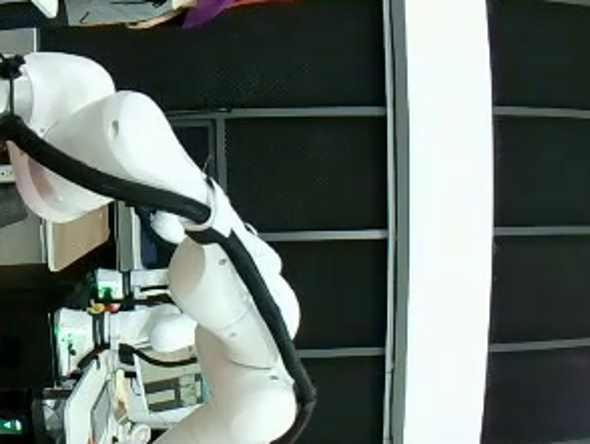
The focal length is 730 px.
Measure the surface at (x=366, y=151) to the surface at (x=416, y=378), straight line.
about 118 cm

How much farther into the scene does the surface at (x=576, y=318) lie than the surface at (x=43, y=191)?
about 322 cm

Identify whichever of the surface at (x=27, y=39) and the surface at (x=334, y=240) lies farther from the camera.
the surface at (x=334, y=240)

